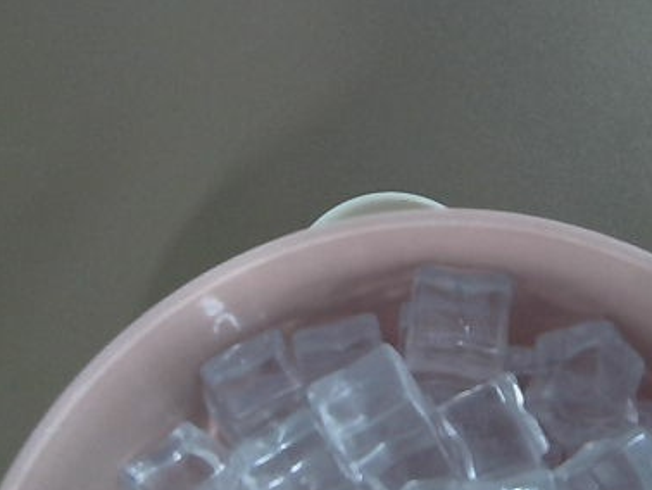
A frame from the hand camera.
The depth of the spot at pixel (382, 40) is 280 mm.
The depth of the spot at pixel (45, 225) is 283 mm.
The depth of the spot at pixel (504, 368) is 202 mm.
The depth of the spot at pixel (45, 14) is 293 mm.
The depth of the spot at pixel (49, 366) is 276 mm.
